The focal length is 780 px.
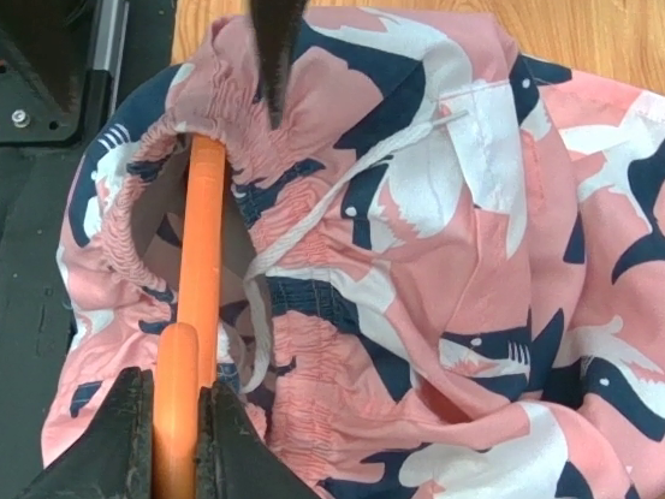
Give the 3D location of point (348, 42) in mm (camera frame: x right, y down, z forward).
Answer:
(4, -70, 276)

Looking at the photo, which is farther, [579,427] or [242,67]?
[579,427]

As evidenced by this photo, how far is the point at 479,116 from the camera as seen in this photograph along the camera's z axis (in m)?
0.286

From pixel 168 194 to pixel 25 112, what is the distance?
233 mm

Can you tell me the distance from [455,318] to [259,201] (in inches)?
3.43

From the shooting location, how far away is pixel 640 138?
16.33 inches

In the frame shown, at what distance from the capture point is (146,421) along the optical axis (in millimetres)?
113

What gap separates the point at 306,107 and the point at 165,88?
1.93 inches

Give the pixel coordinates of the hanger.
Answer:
(203,224)

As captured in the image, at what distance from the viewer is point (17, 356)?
39.8cm

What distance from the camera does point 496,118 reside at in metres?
0.287

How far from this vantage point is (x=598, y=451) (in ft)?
1.000

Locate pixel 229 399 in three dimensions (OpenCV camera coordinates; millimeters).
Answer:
(-17, 25, 127)

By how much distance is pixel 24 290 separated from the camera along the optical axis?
0.413 m

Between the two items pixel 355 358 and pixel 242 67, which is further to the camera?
pixel 355 358

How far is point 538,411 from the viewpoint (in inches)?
12.46

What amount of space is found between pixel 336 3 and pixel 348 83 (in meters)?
0.216

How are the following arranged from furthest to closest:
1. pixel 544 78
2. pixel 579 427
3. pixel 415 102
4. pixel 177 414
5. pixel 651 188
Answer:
pixel 544 78
pixel 651 188
pixel 579 427
pixel 415 102
pixel 177 414
